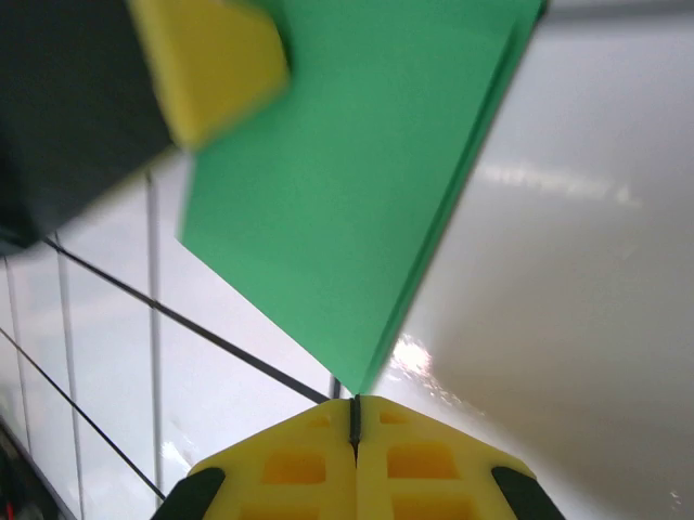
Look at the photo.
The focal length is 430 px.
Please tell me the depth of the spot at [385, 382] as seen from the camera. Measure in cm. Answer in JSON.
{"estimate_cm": 11.2}
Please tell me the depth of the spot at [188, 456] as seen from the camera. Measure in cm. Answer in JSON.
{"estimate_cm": 18.5}
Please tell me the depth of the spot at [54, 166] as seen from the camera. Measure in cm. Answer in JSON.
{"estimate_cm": 8.4}
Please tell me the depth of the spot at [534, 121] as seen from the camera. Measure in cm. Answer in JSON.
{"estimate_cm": 8.1}
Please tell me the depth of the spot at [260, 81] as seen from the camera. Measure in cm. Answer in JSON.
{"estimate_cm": 10.2}
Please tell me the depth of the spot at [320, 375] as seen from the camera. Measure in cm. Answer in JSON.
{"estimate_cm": 12.6}
